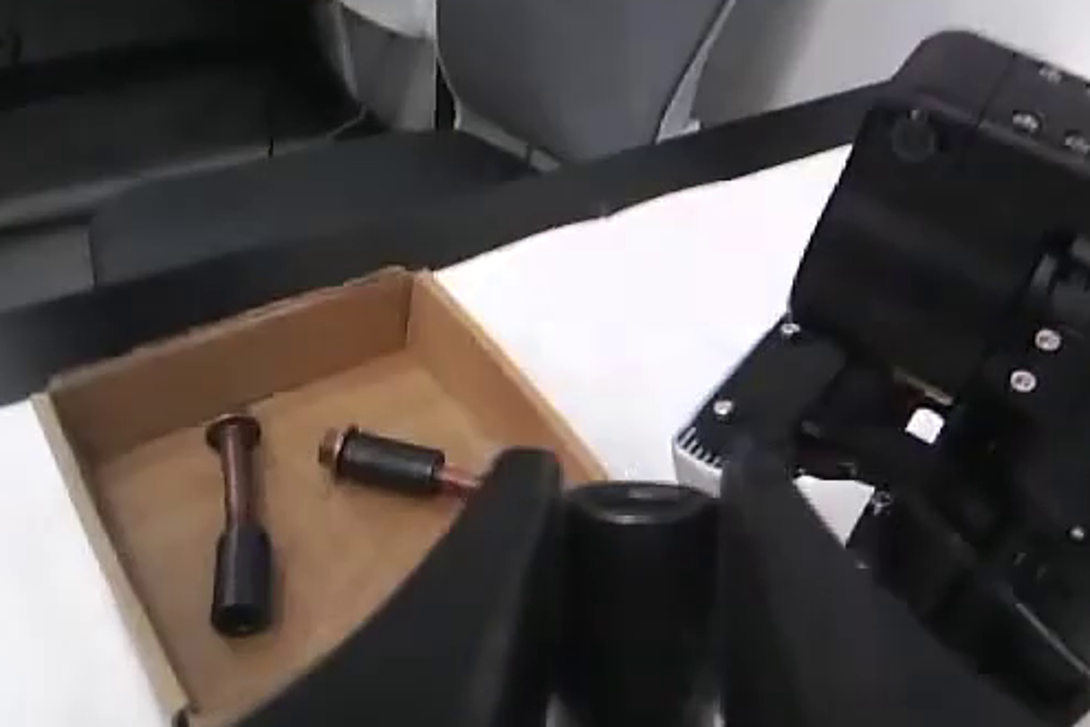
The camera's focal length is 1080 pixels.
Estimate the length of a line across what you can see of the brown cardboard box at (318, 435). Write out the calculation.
Real span ≈ 15.8 cm
Edge pixels: (108, 576), (478, 329)
Span in pixels = √((478 - 108)² + (576 - 329)²) = 445 px
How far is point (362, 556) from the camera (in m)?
0.394
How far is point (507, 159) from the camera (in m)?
1.237
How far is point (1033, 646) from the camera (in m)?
0.261
